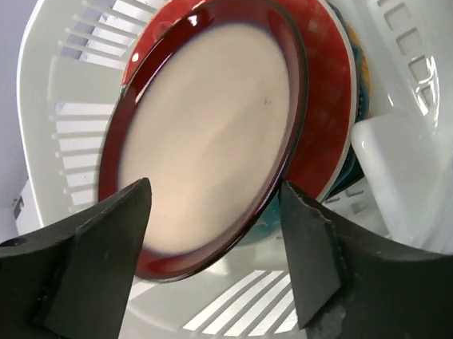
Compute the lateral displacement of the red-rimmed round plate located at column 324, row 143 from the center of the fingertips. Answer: Centering the tool tip on the red-rimmed round plate located at column 324, row 143 calls for a sideways translation of 6.1 cm right.
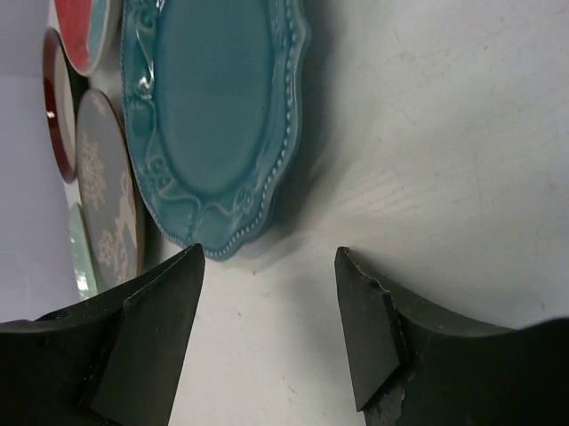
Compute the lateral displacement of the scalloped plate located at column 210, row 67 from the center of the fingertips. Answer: Centering the tool tip on the scalloped plate located at column 210, row 67 calls for a sideways translation of 3.6 cm left.
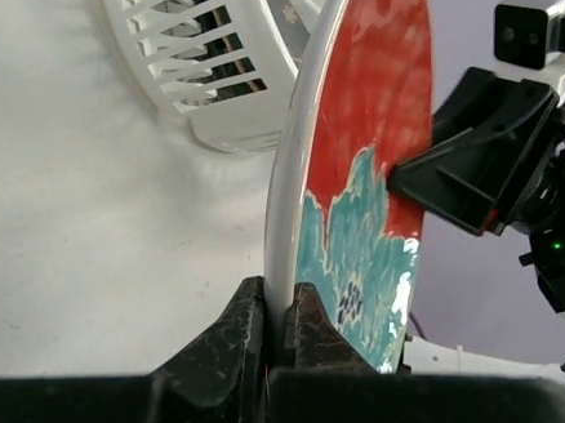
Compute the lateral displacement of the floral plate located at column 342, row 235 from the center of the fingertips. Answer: Centering the tool tip on the floral plate located at column 342, row 235 calls for a sideways translation of 2.2 cm right.
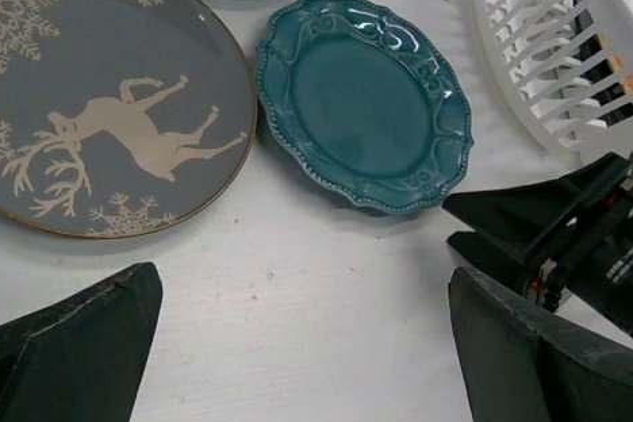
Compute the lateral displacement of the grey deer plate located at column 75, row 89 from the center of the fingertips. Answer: Centering the tool tip on the grey deer plate located at column 75, row 89 calls for a sideways translation of 15.9 cm left.
